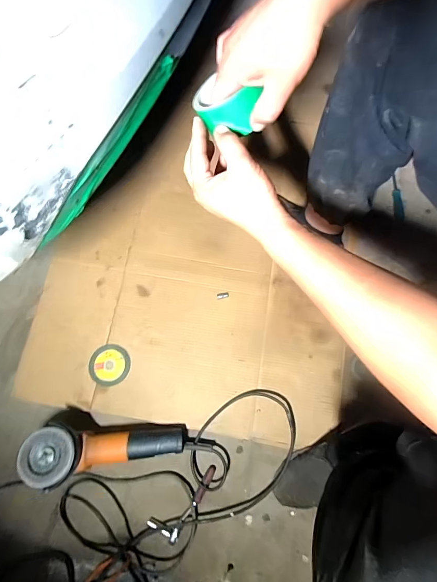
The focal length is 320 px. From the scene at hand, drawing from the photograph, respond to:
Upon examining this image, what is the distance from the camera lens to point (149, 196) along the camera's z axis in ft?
2.624

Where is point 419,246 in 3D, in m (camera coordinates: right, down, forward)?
(0.493, -0.112, 0.763)

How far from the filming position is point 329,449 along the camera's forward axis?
608 millimetres

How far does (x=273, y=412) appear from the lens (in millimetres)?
677

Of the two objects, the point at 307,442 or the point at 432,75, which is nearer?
the point at 432,75

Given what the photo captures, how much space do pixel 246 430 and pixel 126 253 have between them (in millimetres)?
477

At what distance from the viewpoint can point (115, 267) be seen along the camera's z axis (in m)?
0.758

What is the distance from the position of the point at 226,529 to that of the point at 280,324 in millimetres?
419

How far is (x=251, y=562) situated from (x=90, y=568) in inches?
11.95

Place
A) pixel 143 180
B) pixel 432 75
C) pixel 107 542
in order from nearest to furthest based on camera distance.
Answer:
pixel 432 75 < pixel 107 542 < pixel 143 180

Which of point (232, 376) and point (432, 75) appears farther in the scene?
point (232, 376)

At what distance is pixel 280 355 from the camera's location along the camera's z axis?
0.715 metres

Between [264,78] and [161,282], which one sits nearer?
[264,78]

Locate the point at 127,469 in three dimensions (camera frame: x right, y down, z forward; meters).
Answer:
(-0.181, 0.358, 0.663)

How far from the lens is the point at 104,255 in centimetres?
76.0

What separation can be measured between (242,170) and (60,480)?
59.7 centimetres

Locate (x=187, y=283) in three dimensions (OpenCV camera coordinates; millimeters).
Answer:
(-69, -21, 752)

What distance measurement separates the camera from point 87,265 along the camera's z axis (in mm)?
753

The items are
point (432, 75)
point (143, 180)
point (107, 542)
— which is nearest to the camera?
point (432, 75)

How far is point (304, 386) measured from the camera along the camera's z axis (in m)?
0.696

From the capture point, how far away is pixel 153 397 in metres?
0.691

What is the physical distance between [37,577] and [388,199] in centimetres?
110.7

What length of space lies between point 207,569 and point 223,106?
770 millimetres
